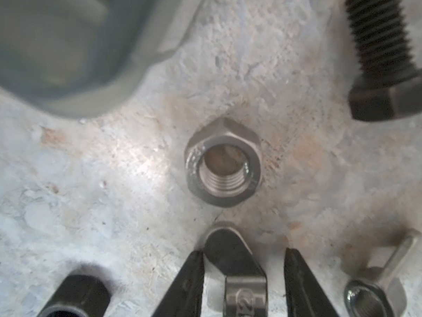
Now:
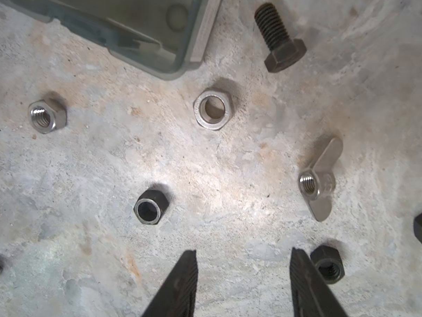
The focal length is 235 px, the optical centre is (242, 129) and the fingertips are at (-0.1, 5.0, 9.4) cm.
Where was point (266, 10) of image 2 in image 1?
out of view
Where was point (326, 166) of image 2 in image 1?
[391, 277]
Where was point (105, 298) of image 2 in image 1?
out of view
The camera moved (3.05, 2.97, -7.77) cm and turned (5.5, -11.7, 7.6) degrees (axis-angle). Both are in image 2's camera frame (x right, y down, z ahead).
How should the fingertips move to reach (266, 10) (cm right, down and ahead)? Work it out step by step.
Same point in image 1: out of view, so can't triangulate
Depth by eye ≈ 13.2 cm
Right of the camera ≈ 1.3 cm
Down from the camera ≈ -6.2 cm
From the fingertips = (right, down, depth) − fingertips = (1.3, -6.2, 13.2) − (-0.1, 5.0, 9.4) = (1.4, -11.2, 3.8) cm
Between the fingers? no
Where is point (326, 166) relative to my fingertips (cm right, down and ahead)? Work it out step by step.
Same point in image 1: (391, 277)
Lens distortion: small
With the camera's turn undone = (391, 277) rotated by (-5.5, 11.7, -7.6) degrees = (512, 313)
Shift in x = 512 − 326 = 186 px
Pixels from centre = 512 − 242 = 270 px
Depth = (focal length × move right − pixels from centre × move ahead) / shift = (235 × 3.05 − 270 × (-7.77)) / 186 = (716.75 − (-2097.9)) / 186 = 2814.65 / 186 = 15.1 cm
Right of the camera = (x − centre x) × depth / focal length = (326 − 242) × 15.1 / 235 = 5.4 cm
Down from the camera = (y − centre y) × depth / focal length = (166 − 129) × 15.1 / 235 = 2.4 cm
From the fingertips = (right, down, depth) − fingertips = (5.4, 2.4, 15.1) − (-0.1, 5.0, 9.4) = (5.5, -2.6, 5.7) cm
Between the fingers? no
